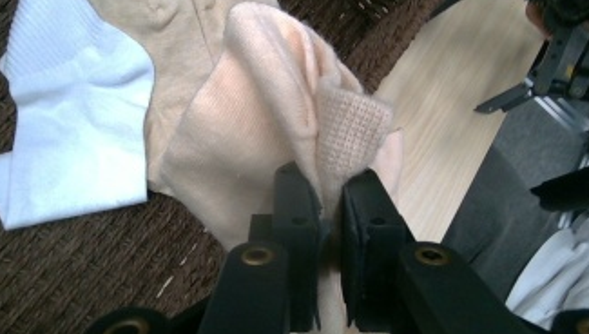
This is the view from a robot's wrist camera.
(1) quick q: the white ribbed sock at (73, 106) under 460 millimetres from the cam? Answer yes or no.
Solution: yes
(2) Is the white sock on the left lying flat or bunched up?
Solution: Lying flat
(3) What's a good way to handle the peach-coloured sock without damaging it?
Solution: Pinch gently and avoid overstretching it
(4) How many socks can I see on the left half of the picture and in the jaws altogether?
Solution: Three
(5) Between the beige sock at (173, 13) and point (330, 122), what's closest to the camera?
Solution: point (330, 122)
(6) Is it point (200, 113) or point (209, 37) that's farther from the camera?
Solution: point (209, 37)
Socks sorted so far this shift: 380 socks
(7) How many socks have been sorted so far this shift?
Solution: 380 socks
